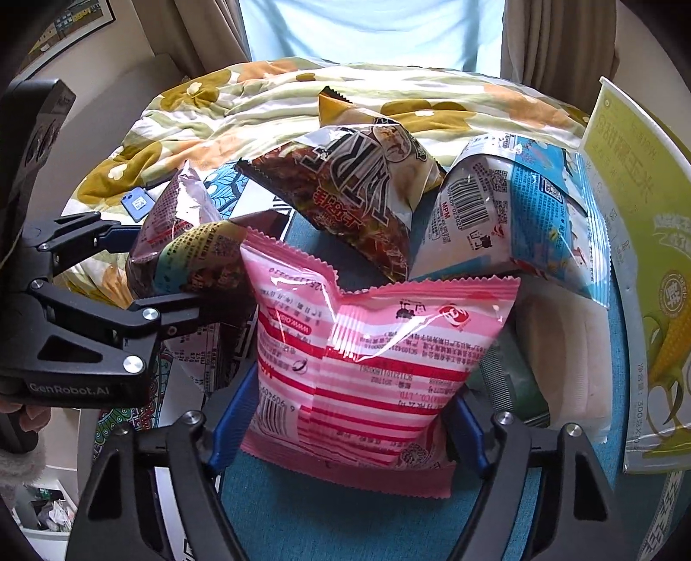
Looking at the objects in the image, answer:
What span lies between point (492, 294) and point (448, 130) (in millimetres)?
530

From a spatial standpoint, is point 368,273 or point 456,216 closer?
point 456,216

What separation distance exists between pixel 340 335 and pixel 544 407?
9.8 centimetres

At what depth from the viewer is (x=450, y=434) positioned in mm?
88

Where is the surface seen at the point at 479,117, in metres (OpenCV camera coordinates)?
(0.332, -0.444, 0.489)

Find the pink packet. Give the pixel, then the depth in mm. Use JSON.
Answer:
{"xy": [372, 367], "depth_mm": 79}

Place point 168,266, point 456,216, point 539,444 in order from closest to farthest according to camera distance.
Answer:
point 539,444, point 168,266, point 456,216

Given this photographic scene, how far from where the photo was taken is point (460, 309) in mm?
82

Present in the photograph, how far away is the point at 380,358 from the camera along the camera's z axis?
0.079 m

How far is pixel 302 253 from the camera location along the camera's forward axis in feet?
0.326

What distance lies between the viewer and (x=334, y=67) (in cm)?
67.7

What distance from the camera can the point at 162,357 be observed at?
0.155 metres

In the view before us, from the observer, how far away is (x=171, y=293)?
10.2 cm

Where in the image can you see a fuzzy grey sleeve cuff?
[20,468]

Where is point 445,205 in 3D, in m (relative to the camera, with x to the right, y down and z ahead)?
(0.051, -0.046, 0.124)

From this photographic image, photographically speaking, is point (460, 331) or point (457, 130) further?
point (457, 130)

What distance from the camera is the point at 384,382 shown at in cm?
7.7

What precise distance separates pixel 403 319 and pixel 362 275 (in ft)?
0.252

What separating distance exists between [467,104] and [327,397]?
75.5 centimetres
